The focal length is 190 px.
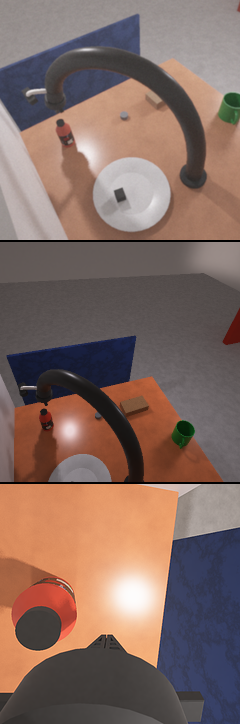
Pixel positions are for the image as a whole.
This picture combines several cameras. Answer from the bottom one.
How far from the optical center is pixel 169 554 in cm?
28.3

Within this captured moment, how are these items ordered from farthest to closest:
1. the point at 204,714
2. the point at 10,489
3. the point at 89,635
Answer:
the point at 204,714, the point at 89,635, the point at 10,489

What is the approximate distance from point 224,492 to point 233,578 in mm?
973

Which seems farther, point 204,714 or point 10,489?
point 204,714

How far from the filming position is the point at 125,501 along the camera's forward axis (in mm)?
251

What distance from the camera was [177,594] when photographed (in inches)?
32.73

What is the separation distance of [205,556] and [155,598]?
1.555ft

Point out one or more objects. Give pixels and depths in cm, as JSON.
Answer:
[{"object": "bottle", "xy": [44, 613], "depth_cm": 13.1}]

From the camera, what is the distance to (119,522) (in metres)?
0.255

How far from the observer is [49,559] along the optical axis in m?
0.243

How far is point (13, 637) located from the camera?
25.3cm

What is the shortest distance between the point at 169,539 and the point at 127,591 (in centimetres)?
9.8

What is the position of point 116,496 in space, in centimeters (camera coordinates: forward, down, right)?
(24.7, -14.0, -0.5)

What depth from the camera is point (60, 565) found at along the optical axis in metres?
0.248

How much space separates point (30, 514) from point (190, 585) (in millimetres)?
644

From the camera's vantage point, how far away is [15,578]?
0.782 feet

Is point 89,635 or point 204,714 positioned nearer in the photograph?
point 89,635

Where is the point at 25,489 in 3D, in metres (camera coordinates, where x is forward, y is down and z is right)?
(0.220, -0.134, -0.110)
